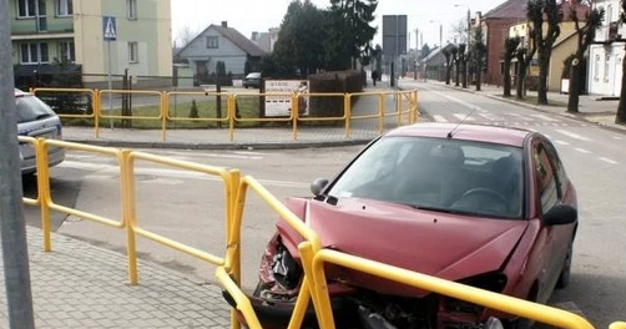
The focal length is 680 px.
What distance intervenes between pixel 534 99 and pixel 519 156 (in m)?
42.5

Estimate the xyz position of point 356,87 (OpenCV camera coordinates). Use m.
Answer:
(1.89, -3.36, 29.85)

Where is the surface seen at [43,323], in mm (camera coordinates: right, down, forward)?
(-1853, 1092, 4707)

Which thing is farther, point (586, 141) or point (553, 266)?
point (586, 141)

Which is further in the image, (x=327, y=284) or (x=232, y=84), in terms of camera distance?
(x=232, y=84)

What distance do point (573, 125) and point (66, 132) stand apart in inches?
716

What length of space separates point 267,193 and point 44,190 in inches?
128

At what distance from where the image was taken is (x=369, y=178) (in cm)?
534

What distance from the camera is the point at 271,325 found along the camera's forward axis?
4.01 metres

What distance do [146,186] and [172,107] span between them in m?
16.9

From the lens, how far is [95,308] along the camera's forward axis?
5.08 m

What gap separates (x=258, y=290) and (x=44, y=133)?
25.4 ft

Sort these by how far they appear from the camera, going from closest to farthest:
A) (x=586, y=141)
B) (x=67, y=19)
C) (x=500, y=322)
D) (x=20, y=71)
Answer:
1. (x=500, y=322)
2. (x=586, y=141)
3. (x=20, y=71)
4. (x=67, y=19)

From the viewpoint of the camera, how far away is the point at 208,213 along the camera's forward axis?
9.16m

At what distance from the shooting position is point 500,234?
4242mm

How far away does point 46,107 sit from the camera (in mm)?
11657

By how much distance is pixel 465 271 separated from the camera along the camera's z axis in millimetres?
3827

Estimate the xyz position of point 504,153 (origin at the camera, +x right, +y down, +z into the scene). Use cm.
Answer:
(153, -8, 542)

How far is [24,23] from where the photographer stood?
46.6 m

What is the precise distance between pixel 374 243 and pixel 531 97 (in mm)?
46356

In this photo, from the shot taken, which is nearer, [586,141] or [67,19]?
[586,141]

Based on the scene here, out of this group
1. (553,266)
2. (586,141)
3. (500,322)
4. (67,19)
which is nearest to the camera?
(500,322)

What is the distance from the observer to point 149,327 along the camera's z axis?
476cm
